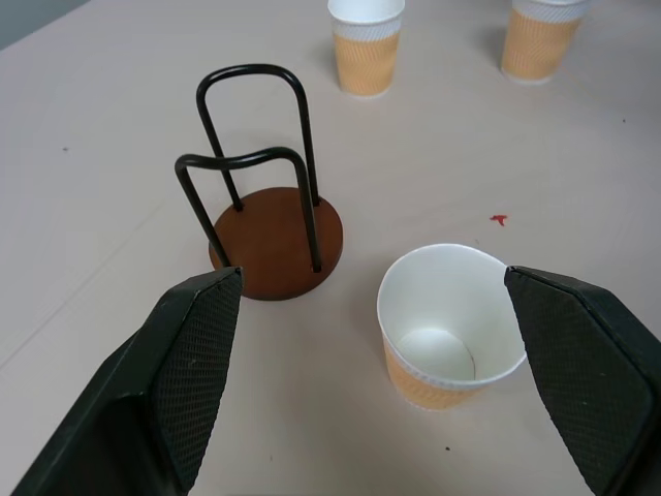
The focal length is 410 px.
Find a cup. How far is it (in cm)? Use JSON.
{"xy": [366, 25], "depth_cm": 35.7}
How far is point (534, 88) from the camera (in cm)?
41.1
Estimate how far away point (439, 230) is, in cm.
32.1
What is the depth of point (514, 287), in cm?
10.0
